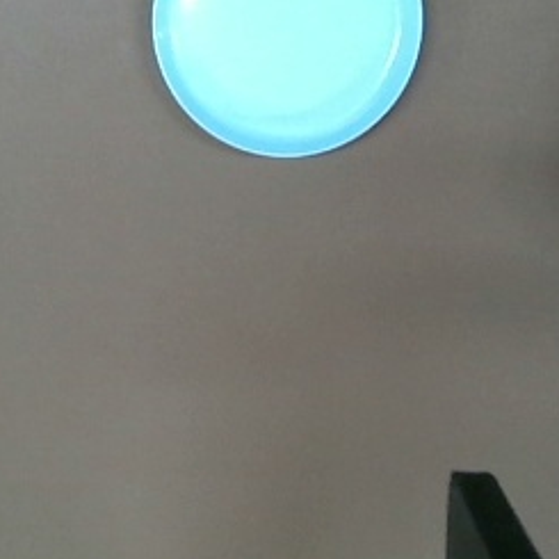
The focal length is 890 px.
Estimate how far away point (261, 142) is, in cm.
62.8
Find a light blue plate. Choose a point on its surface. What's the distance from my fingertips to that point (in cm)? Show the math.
Where the fingertips would meet: pixel (186, 522), depth ≈ 16.4 cm
Light blue plate: pixel (288, 1), depth ≈ 61.7 cm
Ahead = object depth - fingertip depth = 61.7 - 16.4 = 45.3 cm
Right of the fingertips ≈ 4.3 cm
Down from the fingertips ≈ -19.2 cm
Straight-line distance = √(ahead² + right² + down²) = √(45.3² + 4.3² + (-19.2)²) = 49.4 cm
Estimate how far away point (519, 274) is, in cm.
65.2
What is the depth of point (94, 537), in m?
0.70
